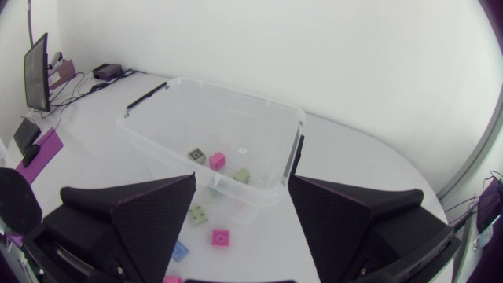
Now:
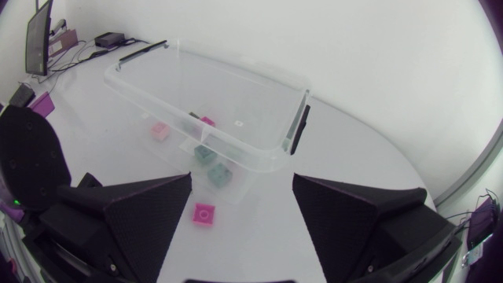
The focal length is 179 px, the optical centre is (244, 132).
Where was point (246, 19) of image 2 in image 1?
[238, 45]
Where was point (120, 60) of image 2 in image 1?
[127, 108]
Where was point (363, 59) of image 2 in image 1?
[354, 71]
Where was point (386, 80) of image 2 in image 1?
[378, 88]
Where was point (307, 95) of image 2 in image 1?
[301, 126]
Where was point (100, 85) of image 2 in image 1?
[105, 121]
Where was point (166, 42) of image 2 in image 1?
[166, 83]
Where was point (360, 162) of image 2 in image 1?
[360, 172]
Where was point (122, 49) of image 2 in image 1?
[121, 82]
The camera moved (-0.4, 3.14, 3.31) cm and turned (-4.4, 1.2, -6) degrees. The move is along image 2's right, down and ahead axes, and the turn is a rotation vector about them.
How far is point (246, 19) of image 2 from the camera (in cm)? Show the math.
Same point in image 1: (238, 45)
Lens distortion: too large to triangulate
Depth ≈ 50.8 cm
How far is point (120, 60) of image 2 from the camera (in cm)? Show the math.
Same point in image 1: (127, 108)
Lens distortion: too large to triangulate
Depth ≈ 22.0 cm
